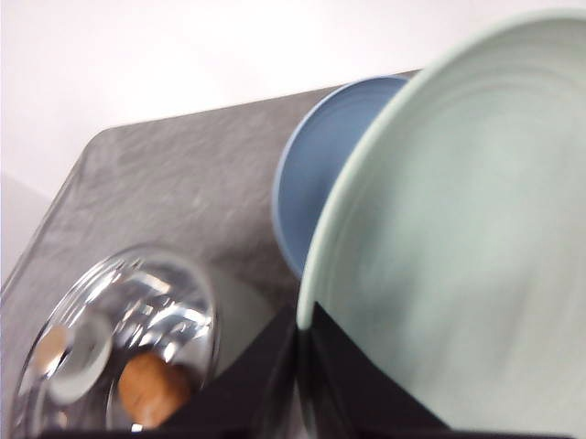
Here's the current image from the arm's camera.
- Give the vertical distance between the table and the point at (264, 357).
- 32.0 cm
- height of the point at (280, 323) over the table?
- 30.9 cm
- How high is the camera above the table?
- 39.0 cm
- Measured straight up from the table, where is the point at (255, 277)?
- 0.0 cm
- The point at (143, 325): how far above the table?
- 7.1 cm
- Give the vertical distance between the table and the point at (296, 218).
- 13.9 cm
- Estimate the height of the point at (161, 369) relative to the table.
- 8.4 cm
